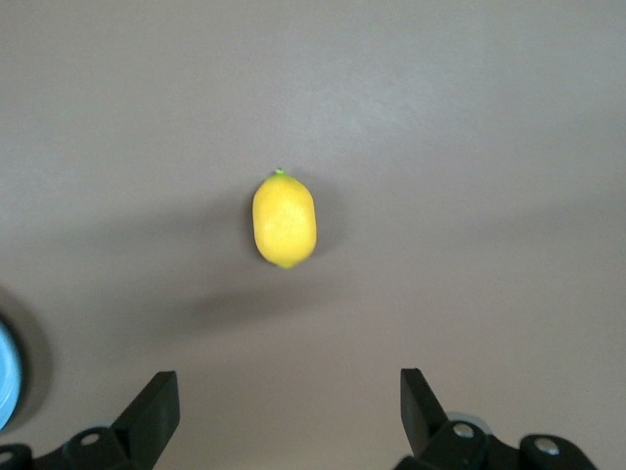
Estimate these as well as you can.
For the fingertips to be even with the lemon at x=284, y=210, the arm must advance 6.9 inches.
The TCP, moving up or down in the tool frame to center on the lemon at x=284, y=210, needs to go 2.5 inches up.
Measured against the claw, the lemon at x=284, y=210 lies left.
